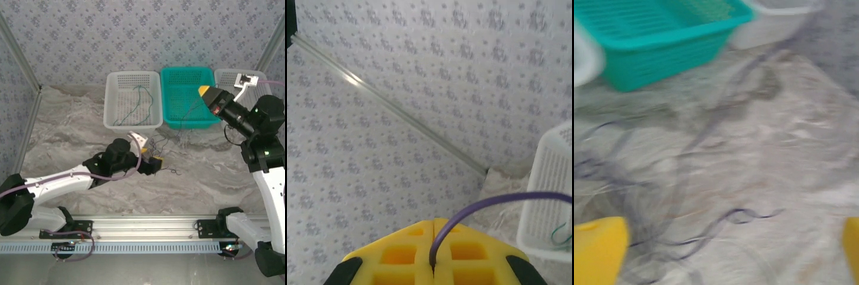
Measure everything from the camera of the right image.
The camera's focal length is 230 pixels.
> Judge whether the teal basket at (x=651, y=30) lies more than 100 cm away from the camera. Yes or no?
No
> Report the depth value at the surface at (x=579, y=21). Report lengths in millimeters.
228 mm
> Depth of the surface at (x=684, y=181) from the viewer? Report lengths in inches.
11.0 in
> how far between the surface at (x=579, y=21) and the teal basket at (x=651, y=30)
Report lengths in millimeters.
216 mm
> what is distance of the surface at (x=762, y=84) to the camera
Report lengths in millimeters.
440 mm
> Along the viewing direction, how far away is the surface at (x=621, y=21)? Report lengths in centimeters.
41.3 cm
